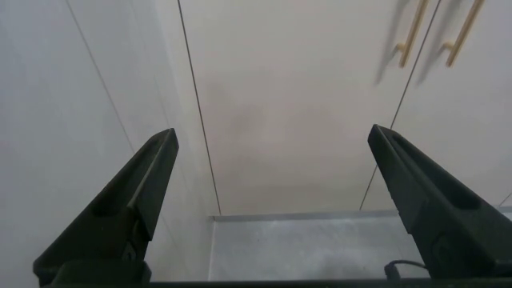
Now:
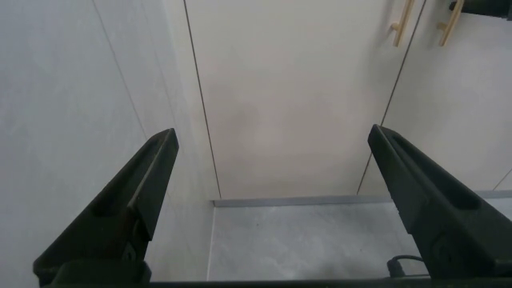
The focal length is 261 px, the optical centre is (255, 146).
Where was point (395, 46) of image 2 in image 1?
[401, 67]
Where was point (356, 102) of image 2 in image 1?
[360, 119]
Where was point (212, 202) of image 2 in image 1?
[211, 217]
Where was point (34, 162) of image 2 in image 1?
[11, 231]
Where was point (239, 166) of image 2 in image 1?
[240, 183]
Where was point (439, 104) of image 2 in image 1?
[446, 121]
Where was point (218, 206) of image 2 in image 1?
[217, 220]
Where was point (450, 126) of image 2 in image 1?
[456, 143]
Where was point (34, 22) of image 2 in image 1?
[11, 76]
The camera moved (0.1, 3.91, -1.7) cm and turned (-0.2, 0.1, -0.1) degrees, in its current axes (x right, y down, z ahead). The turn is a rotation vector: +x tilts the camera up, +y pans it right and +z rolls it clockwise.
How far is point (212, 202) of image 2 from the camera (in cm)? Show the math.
Match in image 1: (211, 217)
Lens distortion: small
Corrected for the turn = (211, 217) rotated by (0.2, -0.1, 0.1) degrees = (210, 216)
Disparity in y = 216 - 202 = 14 px
Pixels from centre = 216 - 146 = 70 px
Depth = (focal length · move down - pixels from centre · move ahead) / disparity = (261 · 3.91 - 70 · (-1.7)) / 14 = (1020.51 - (-119)) / 14 = 1139.51 / 14 = 81.4 cm
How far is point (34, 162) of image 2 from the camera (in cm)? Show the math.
Match in image 1: (11, 231)
Lens distortion: small
Corrected for the turn = (11, 231) rotated by (0.2, -0.1, 0.1) degrees = (10, 230)
Disparity in y = 230 - 162 = 68 px
Pixels from centre = 230 - 146 = 84 px
Depth = (focal length · move down - pixels from centre · move ahead) / disparity = (261 · 3.91 - 84 · (-1.7)) / 68 = (1020.51 - (-142.8)) / 68 = 1163.31 / 68 = 17.1 cm
